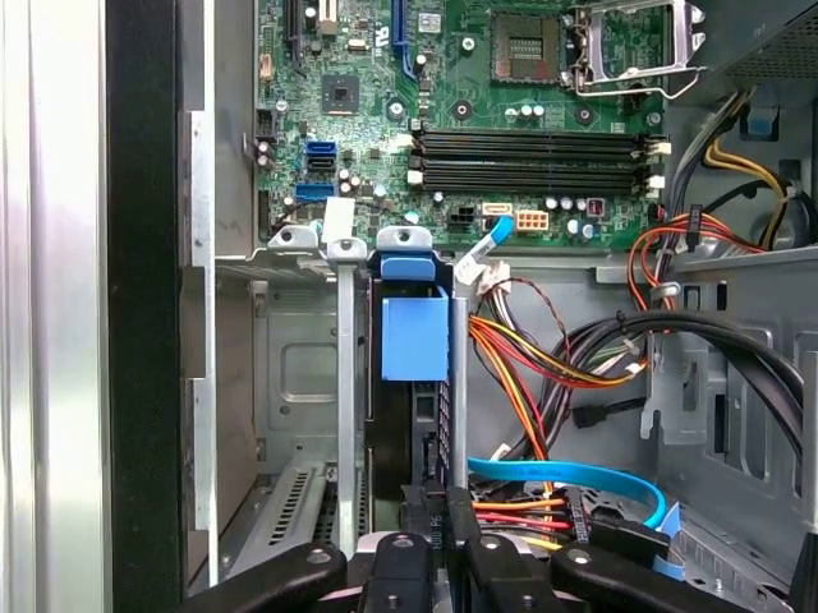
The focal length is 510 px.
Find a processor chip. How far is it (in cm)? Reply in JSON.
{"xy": [524, 38], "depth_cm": 29.8}
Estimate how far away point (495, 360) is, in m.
0.25
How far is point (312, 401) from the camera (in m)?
0.31
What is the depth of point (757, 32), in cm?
24.3
